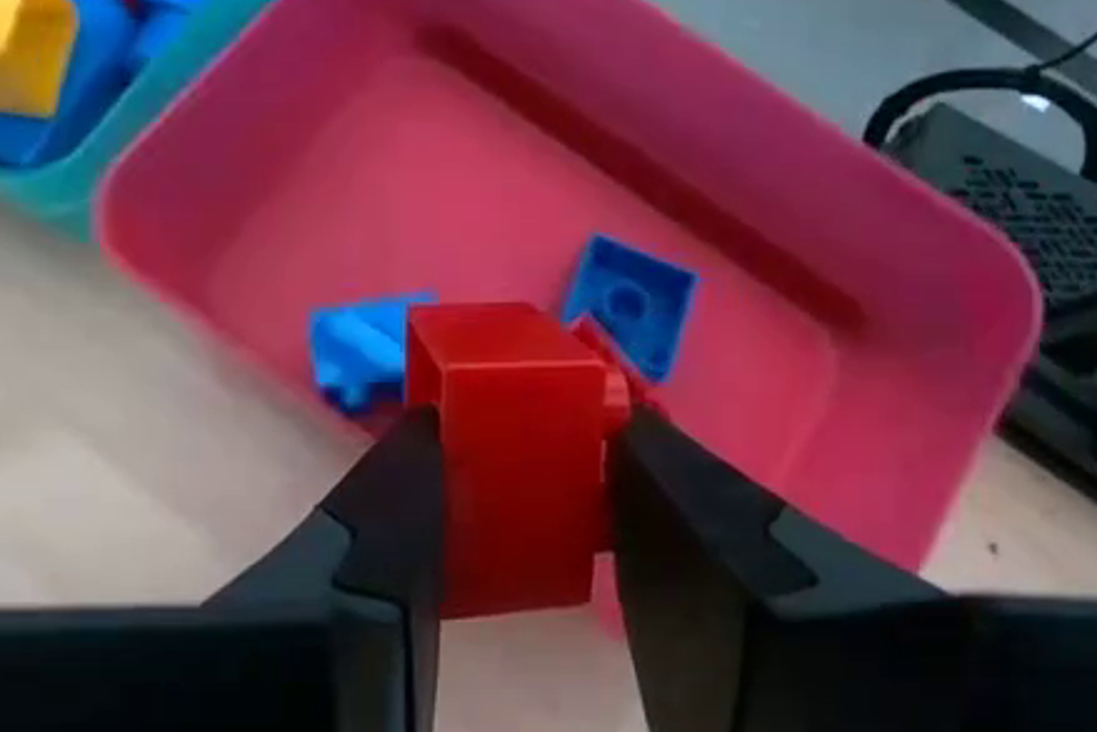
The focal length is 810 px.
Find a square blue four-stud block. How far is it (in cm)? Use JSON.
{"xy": [358, 331], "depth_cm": 19.0}
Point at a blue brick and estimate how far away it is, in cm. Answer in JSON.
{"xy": [630, 291], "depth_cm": 21.7}
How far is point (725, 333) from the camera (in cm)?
23.8
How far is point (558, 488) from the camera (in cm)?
9.2
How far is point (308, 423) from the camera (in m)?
0.221
